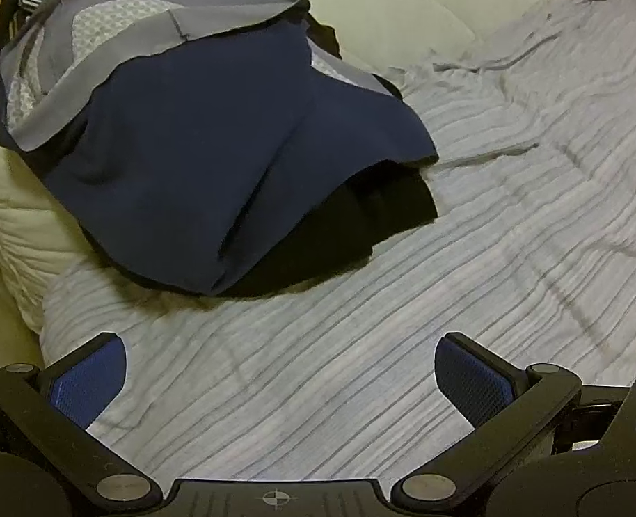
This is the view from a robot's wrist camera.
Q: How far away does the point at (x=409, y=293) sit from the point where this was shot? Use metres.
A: ~0.445 metres
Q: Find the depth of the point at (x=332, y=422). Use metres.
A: ~0.409 metres
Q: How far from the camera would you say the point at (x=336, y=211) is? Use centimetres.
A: ~45.3 centimetres
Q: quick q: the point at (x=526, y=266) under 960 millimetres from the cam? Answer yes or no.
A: yes
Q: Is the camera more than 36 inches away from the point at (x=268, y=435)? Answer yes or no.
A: no
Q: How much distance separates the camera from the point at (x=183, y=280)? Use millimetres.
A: ~466 millimetres
